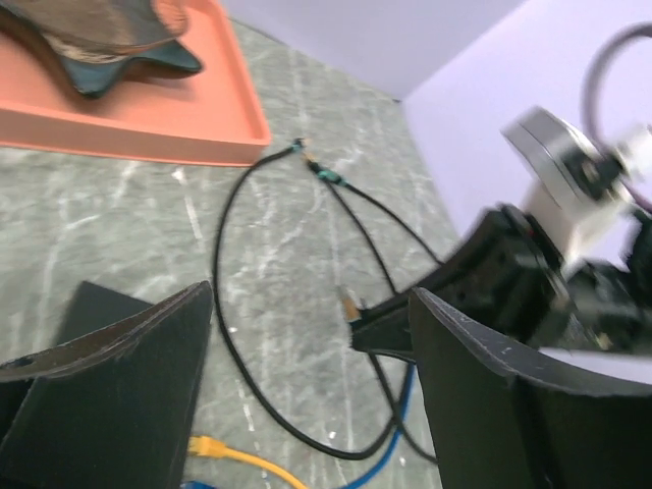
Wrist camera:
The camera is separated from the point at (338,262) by 20 inches.
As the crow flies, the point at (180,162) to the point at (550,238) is 13 inches.
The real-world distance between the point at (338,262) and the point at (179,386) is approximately 16 inches.
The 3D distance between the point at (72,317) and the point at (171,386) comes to 7 inches.
